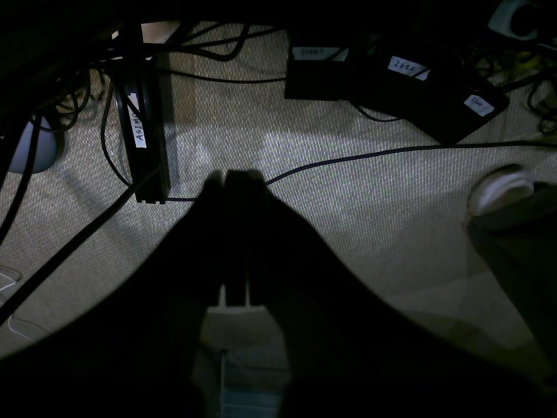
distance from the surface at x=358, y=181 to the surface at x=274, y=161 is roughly 16.9 cm
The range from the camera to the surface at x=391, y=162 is 61.3 cm.
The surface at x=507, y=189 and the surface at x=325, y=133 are 36.3 cm apart.
